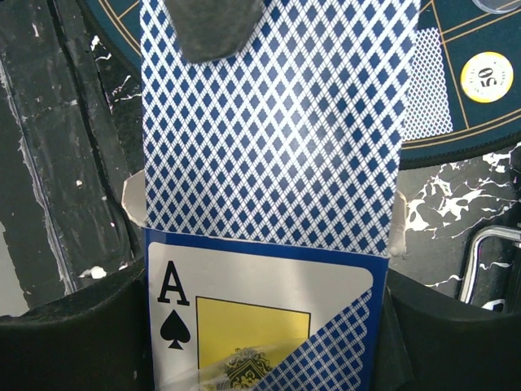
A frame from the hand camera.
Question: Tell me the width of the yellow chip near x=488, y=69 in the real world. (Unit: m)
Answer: Roughly 0.040 meters.

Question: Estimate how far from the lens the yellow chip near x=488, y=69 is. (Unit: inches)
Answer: 11.2 inches, roughly.

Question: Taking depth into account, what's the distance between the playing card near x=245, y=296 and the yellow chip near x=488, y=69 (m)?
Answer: Around 0.300 meters.

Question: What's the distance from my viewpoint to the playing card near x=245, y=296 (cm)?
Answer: It's roughly 9.0 centimeters from the lens.

